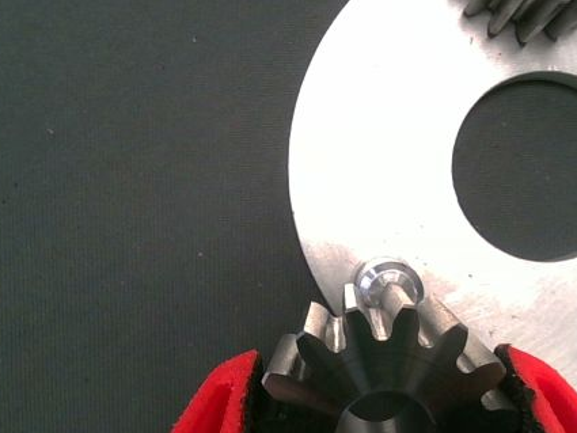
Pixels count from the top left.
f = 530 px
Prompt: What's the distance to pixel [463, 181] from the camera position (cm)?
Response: I'd say 14.2 cm.

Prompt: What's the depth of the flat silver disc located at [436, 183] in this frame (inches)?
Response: About 5.4 in from the camera.

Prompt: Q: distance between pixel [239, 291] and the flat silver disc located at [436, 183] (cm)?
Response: ~6.1 cm

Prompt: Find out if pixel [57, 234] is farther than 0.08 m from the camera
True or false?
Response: True.

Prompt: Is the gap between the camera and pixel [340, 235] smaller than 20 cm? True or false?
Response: True.

